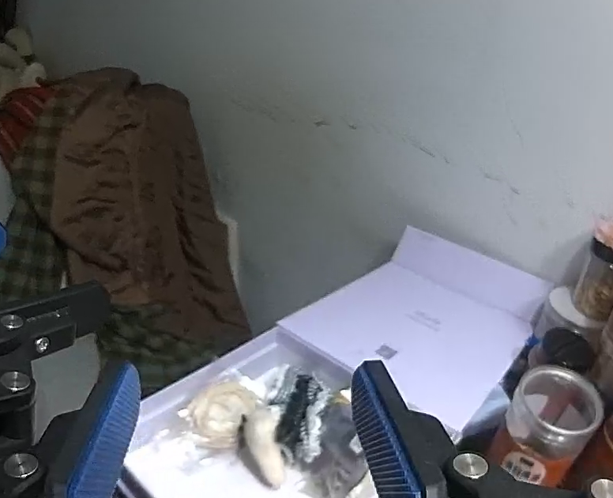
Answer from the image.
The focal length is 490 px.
### Please report the distance between the lens and the cream scrunchie @ x=220, y=409. (Unit: meters) Round it.
0.42

### the dark packet @ x=339, y=464 or the spot at pixel x=108, y=394 nearer to camera
spot at pixel x=108, y=394

### Is it more than 0.3 m from the camera to the black-and-white frilled scrunchie @ x=303, y=401?
Yes.

### does the camera sit more than 0.5 m from the spot at pixel x=80, y=141
Yes.

